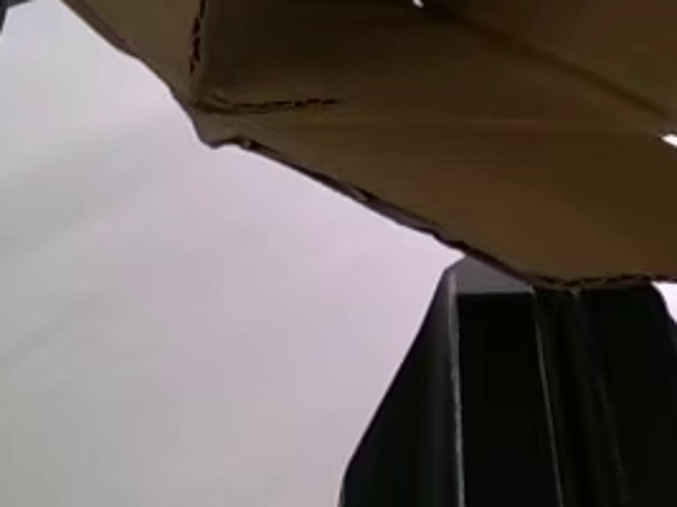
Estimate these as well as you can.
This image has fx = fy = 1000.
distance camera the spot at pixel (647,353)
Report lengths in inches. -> 2.9
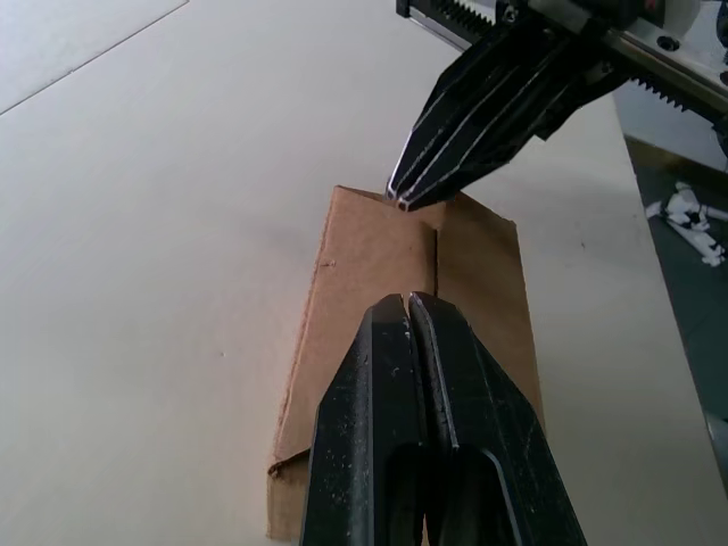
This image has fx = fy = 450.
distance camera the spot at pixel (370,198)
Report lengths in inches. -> 5.5
